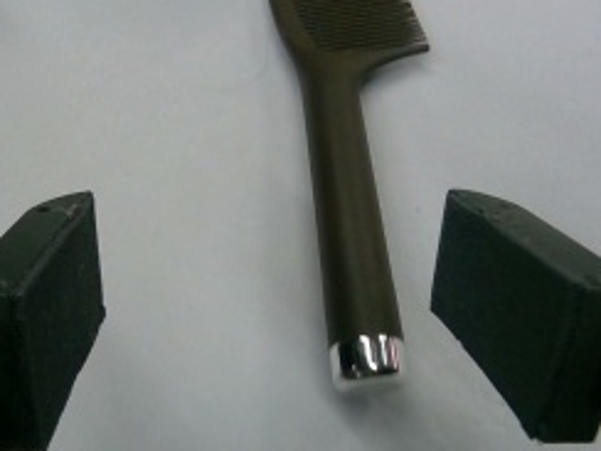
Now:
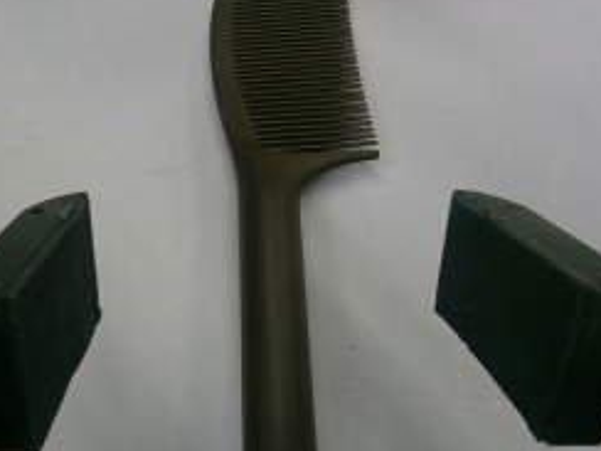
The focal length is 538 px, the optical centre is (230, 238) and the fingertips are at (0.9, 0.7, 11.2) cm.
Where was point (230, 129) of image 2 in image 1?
[289, 40]
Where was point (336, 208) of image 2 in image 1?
[393, 100]
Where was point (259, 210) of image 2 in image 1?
[323, 104]
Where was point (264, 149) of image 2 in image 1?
[323, 51]
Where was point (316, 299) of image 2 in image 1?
[383, 174]
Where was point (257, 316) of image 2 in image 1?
[329, 183]
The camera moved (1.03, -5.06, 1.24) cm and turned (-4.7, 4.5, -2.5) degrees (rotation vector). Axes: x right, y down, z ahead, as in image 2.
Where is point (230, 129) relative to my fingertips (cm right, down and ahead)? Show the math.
In image 1: (289, 40)
Lens distortion: small
With the camera's turn undone = (289, 40) rotated by (4.7, -4.5, 2.5) degrees = (258, -8)
Shift in y = -8 - 129 = -137 px
Pixels from centre = -8 - 238 = -246 px
Depth = (focal length * move down - pixels from centre * move ahead) / shift = (538 * (-5.06) - (-246) * 1.24) / (-137) = (-2722.28 - (-305.04)) / (-137) = -2417.24 / (-137) = 17.6 cm
Right of the camera = (x - centre x) * depth / focal length = (230 - 230) * 17.6 / 538 = 0.0 cm
Down from the camera = (y - centre y) * depth / focal length = (129 - 238) * 17.6 / 538 = -3.6 cm
Offset = (right, down, depth) - fingertips = (0.0, -3.6, 17.6) - (0.9, 0.7, 11.2) = (-0.9, -4.3, 6.4) cm
Would the fingertips close on that exact spot? no
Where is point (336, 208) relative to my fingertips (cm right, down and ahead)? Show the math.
In image 1: (393, 100)
Lens distortion: small
With the camera's turn undone = (393, 100) rotated by (4.7, -4.5, 2.5) degrees = (358, 62)
Shift in y = 62 - 208 = -146 px
Pixels from centre = 62 - 238 = -176 px
Depth = (focal length * move down - pixels from centre * move ahead) / shift = (538 * (-5.06) - (-176) * 1.24) / (-146) = (-2722.28 - (-218.24)) / (-146) = -2504.04 / (-146) = 17.2 cm
Right of the camera = (x - centre x) * depth / focal length = (336 - 230) * 17.2 / 538 = 3.4 cm
Down from the camera = (y - centre y) * depth / focal length = (208 - 238) * 17.2 / 538 = -1.0 cm
Offset = (right, down, depth) - fingertips = (3.4, -1.0, 17.2) - (0.9, 0.7, 11.2) = (2.5, -1.7, 6.0) cm
Would the fingertips close on that exact spot? no
